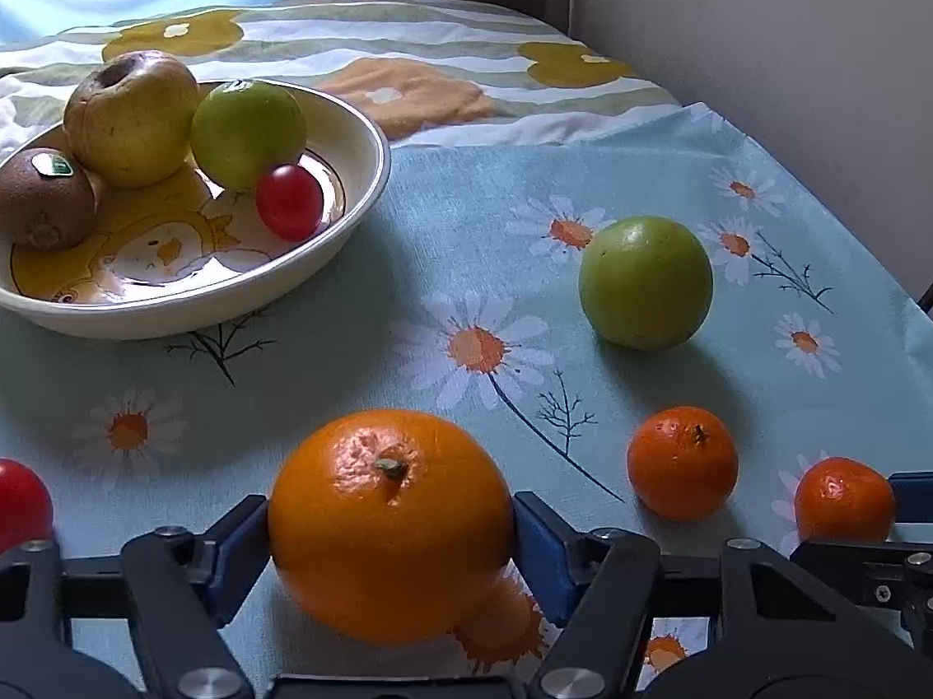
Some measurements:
Can I get the width of the large orange, in centimetres?
5.3

How far back from the lens is the worktop, in centimetres?
23.2

Is the large orange or the bowl the nearer one?
large orange

